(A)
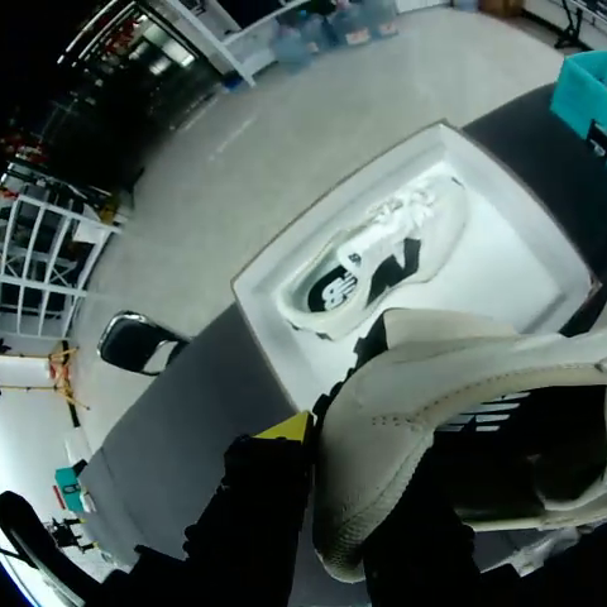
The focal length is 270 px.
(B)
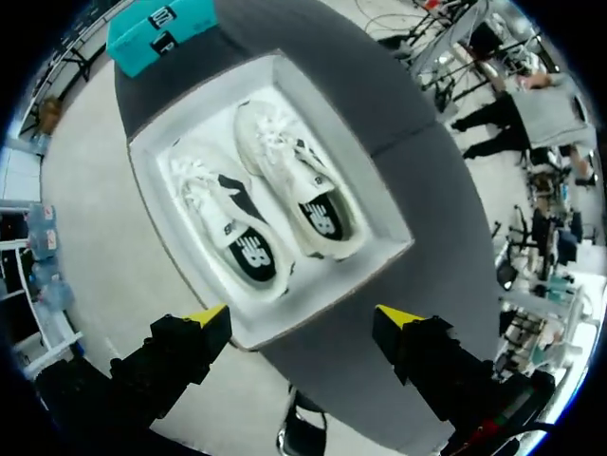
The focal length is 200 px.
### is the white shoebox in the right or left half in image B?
left

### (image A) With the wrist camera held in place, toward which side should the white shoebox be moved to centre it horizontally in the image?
left

